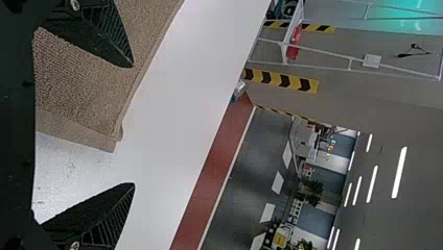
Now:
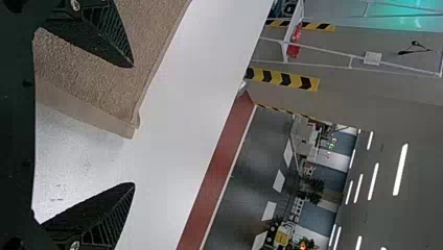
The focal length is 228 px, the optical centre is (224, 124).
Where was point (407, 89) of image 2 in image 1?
[407, 91]
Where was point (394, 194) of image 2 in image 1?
[393, 196]
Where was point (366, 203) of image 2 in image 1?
[364, 205]
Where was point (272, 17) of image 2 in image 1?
[271, 18]
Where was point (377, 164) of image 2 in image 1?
[376, 166]
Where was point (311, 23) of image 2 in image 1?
[311, 25]
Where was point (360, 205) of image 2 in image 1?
[359, 207]
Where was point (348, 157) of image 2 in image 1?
[347, 159]
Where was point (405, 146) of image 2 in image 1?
[404, 149]
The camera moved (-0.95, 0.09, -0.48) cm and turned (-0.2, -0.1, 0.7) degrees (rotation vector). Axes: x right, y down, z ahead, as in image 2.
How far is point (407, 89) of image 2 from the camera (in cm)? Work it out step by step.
Match in image 1: (407, 91)
Lens distortion: small
With the camera's turn undone = (407, 91) rotated by (0.2, 0.1, -0.7) degrees = (407, 88)
Parallax in y = 88 - 89 = -1 px, too small to triangulate
Depth by eye: about 177.3 cm
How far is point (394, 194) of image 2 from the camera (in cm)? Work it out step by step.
Match in image 1: (393, 196)
Lens distortion: small
With the camera's turn undone = (393, 196) rotated by (0.2, 0.1, -0.7) degrees = (394, 193)
Parallax in y = 193 - 194 = -1 px, too small to triangulate
Depth by eye: about 517.3 cm
